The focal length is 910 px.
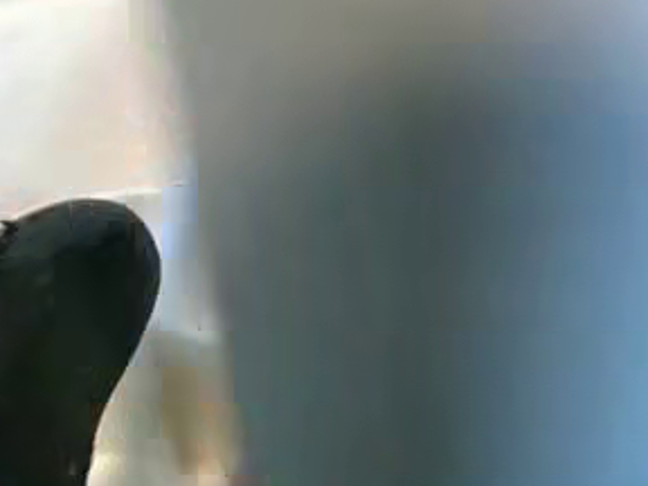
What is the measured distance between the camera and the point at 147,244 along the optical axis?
0.097 metres

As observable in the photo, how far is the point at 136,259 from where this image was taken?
9.3 cm

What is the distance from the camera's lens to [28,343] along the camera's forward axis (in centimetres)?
7.1

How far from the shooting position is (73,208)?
9.1 cm

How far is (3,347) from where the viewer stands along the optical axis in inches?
2.71
